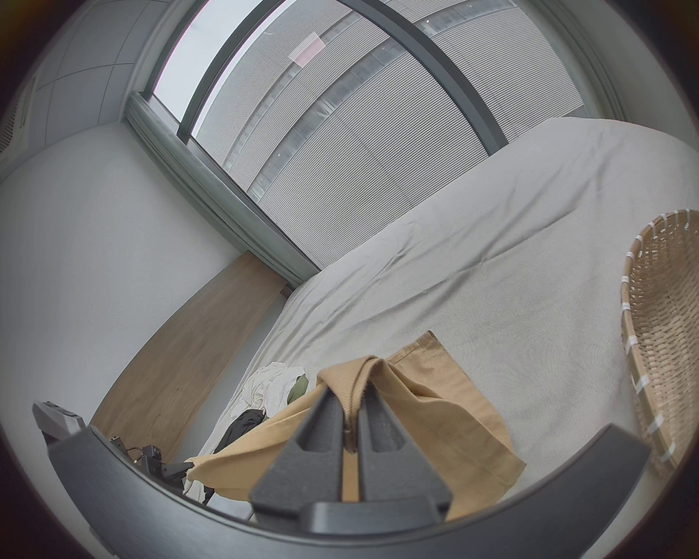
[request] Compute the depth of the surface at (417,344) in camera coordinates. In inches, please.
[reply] Around 11.6 in.
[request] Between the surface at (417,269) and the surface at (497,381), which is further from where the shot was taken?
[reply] The more distant is the surface at (417,269).
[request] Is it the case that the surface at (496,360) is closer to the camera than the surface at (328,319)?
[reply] yes
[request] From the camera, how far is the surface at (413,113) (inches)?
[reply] I'd say 29.6 in.
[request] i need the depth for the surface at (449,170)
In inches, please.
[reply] The depth is 34.1 in.
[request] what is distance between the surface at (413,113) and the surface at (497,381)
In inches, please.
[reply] Straight line: 45.4 in.
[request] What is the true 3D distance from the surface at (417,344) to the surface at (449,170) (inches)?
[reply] The distance is about 39.4 in.
